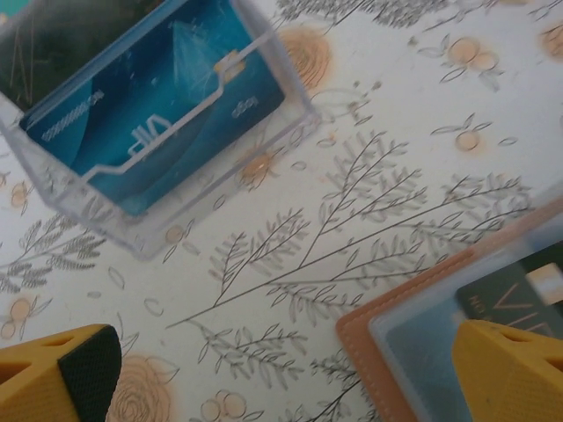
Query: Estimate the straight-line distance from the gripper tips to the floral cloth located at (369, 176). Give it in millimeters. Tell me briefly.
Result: Around 81 mm, I'd say.
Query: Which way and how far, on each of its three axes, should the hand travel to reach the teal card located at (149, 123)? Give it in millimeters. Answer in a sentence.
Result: Go 54 mm left, 44 mm up and 69 mm forward.
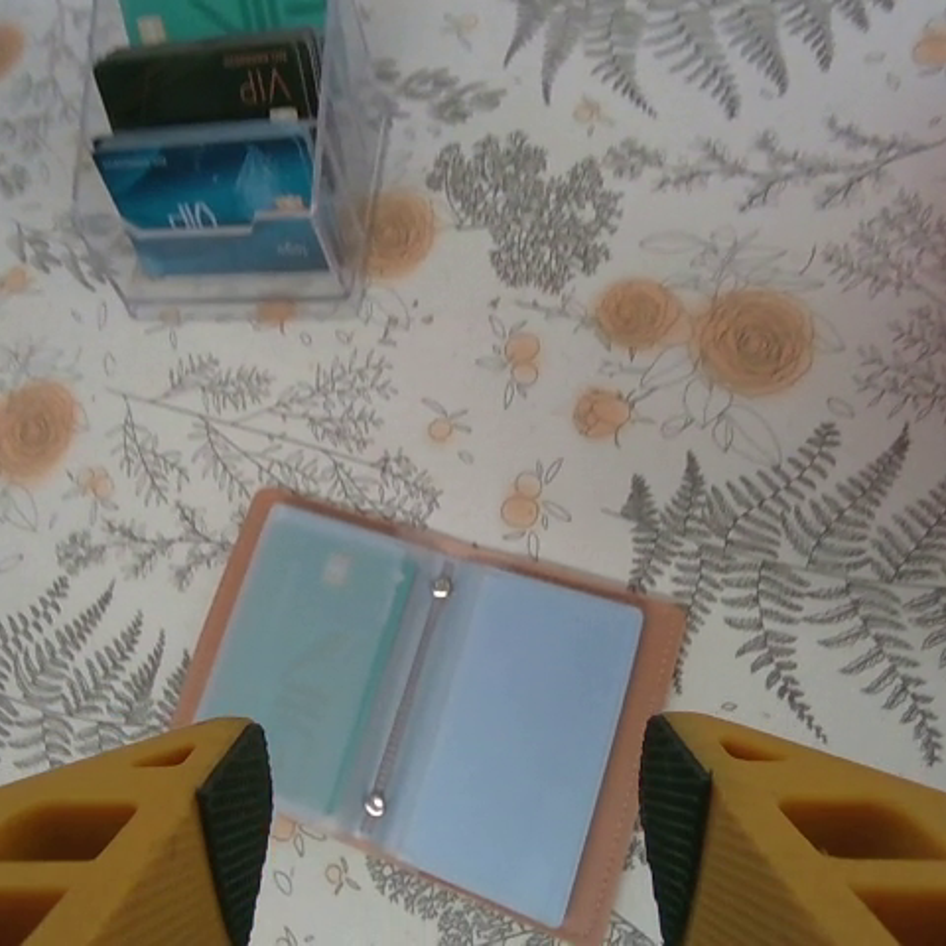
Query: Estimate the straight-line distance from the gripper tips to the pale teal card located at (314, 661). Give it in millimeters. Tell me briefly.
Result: Around 179 mm, I'd say.
